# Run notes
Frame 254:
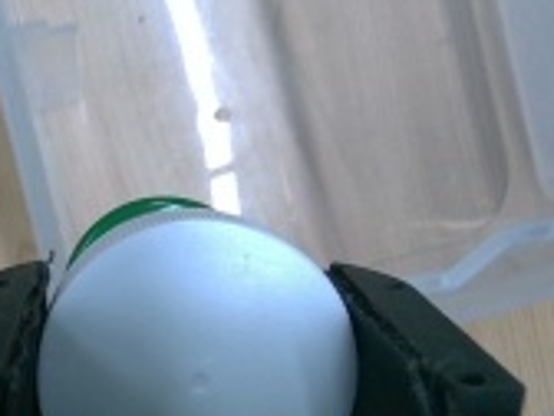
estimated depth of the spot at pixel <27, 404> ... 3.0 inches
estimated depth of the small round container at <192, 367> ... 3.2 inches
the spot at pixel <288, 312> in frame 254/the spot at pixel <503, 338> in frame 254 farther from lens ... the spot at pixel <503, 338> in frame 254
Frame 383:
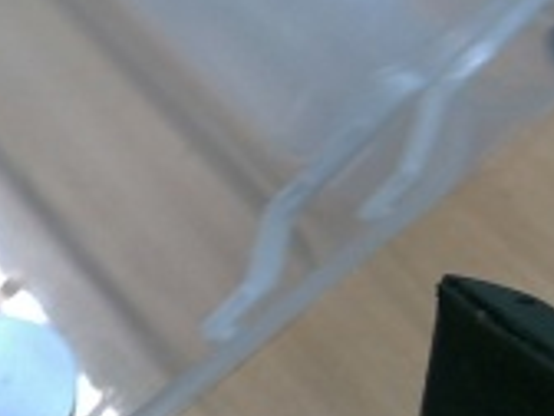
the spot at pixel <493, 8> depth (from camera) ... 15.5 inches
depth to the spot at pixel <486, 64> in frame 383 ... 14.7 inches
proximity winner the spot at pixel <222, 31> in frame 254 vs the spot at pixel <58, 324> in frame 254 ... the spot at pixel <58, 324> in frame 254
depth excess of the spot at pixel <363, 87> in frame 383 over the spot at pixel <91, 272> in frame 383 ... 3.3 inches
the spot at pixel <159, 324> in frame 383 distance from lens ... 10.3 inches
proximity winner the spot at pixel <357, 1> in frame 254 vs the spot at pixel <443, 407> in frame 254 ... the spot at pixel <443, 407> in frame 254
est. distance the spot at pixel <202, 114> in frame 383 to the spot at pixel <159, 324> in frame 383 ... 3.9 inches
